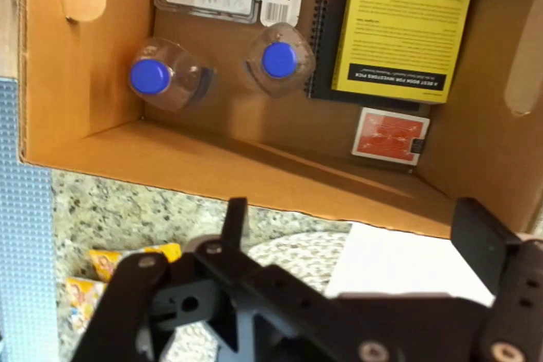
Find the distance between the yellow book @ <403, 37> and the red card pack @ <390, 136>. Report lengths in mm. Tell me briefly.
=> Straight-line distance, the yellow book @ <403, 37> to the red card pack @ <390, 136>: 127 millimetres.
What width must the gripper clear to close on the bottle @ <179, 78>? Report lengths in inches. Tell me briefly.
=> For the bottle @ <179, 78>, the width is 3.1 inches.
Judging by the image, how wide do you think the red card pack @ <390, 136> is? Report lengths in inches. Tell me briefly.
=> The true width of the red card pack @ <390, 136> is 2.6 inches.
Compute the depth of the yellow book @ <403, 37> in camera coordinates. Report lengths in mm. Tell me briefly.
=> The z-distance from the camera to the yellow book @ <403, 37> is 457 millimetres.
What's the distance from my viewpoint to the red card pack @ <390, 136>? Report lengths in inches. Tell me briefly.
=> The camera is separated from the red card pack @ <390, 136> by 20.2 inches.
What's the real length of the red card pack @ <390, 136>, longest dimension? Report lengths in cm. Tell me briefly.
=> The longest side of the red card pack @ <390, 136> is approximately 9.4 centimetres.
